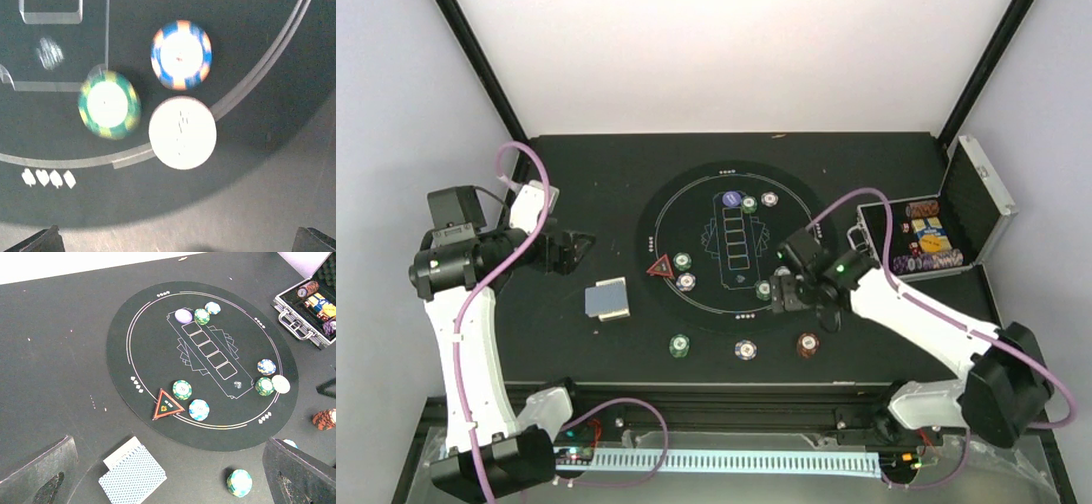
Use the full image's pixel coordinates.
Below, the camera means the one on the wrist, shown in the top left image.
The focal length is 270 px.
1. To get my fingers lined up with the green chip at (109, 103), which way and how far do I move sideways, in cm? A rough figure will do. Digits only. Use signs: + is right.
-5
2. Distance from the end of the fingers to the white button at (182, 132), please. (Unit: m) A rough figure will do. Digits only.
0.10
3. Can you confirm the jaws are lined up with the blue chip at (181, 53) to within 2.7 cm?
no
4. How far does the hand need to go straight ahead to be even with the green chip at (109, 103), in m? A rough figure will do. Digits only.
0.10
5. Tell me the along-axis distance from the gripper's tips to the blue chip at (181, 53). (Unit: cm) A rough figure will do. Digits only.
11
